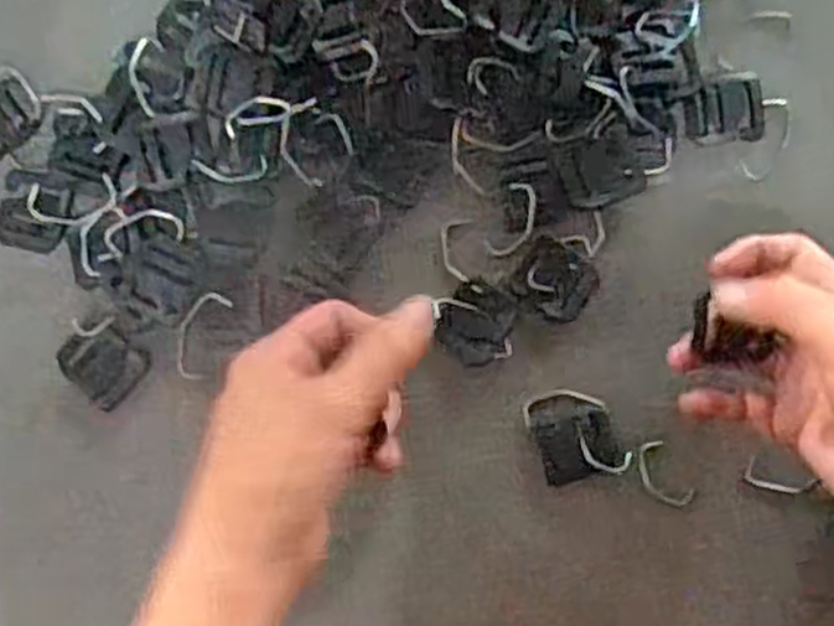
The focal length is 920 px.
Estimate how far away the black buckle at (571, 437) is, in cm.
40.9
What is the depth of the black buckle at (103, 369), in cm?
41.4
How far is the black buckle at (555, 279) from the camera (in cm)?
40.8
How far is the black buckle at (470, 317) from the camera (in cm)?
40.8
